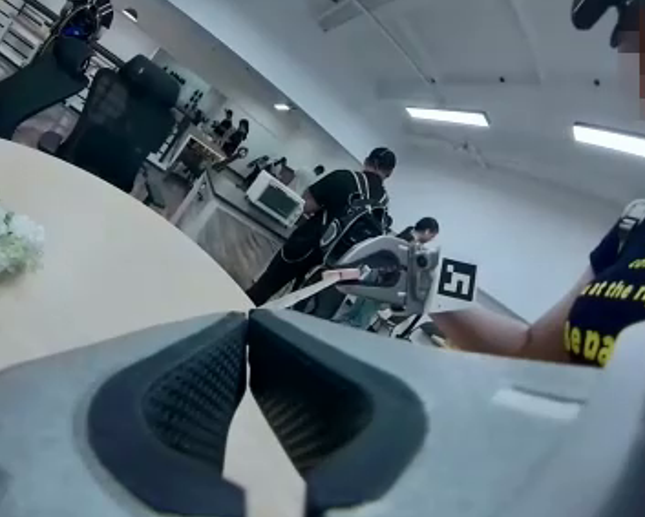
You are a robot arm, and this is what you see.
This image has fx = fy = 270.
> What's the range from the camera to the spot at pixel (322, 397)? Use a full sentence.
The distance from the camera to the spot at pixel (322, 397) is 8.1 cm.
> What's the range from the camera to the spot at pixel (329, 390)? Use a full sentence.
The distance from the camera to the spot at pixel (329, 390) is 7.8 cm.
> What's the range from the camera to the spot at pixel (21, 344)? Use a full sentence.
The distance from the camera to the spot at pixel (21, 344) is 21.5 cm.
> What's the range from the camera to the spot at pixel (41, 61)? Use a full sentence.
The distance from the camera to the spot at pixel (41, 61) is 69.4 cm.
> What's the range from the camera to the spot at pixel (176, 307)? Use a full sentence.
The distance from the camera to the spot at pixel (176, 307) is 52.6 cm.
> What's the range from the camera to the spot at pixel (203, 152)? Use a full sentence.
The distance from the camera to the spot at pixel (203, 152) is 377.2 cm.
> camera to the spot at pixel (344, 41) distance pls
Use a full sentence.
The z-distance from the camera to the spot at pixel (344, 41) is 350.4 cm.
